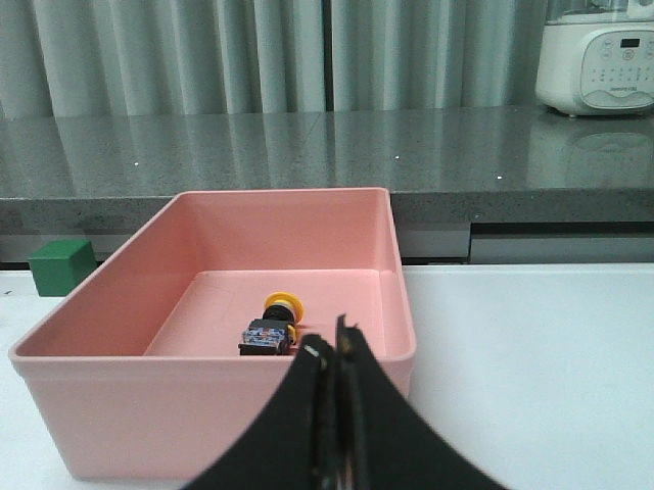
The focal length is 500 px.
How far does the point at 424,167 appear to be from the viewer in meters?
0.67

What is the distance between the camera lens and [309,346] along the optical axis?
0.10 meters

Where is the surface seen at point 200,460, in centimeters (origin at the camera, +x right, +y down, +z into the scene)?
(-7.8, 14.5, 32.1)

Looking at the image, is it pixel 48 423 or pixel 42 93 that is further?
pixel 42 93

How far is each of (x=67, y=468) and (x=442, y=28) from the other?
41.03 inches

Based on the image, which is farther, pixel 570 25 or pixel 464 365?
pixel 570 25

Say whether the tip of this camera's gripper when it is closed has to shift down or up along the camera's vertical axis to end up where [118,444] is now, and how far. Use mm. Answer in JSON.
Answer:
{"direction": "down", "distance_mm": 101}

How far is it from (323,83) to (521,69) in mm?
442

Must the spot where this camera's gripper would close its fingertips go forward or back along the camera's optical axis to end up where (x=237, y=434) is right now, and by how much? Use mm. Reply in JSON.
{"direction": "forward", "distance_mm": 193}

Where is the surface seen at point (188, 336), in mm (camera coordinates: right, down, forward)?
(-129, 99, 483)

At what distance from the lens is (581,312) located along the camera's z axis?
1.639ft

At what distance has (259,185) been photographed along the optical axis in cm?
62.6

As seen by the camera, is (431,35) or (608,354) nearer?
(608,354)

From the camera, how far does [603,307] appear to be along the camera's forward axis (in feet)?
1.66

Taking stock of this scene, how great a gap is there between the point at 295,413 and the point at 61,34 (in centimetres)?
130.4

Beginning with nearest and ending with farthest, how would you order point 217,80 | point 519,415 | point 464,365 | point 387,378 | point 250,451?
point 250,451 < point 387,378 < point 519,415 < point 464,365 < point 217,80

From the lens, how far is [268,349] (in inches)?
16.19

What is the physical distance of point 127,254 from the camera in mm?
441

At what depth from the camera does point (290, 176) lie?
0.66m

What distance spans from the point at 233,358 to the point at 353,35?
979 mm

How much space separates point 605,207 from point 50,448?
1.899 feet

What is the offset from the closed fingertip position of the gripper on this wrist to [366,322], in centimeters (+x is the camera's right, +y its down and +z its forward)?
(3.9, 5.6, 37.7)

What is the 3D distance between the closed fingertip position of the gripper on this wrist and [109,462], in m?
0.28

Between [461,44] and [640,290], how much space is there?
0.75 metres

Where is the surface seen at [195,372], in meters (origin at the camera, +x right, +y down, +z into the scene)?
(-0.073, 0.079, 0.288)

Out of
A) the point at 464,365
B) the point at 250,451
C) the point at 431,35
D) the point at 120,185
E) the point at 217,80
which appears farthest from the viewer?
the point at 217,80

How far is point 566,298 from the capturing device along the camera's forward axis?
20.68 inches
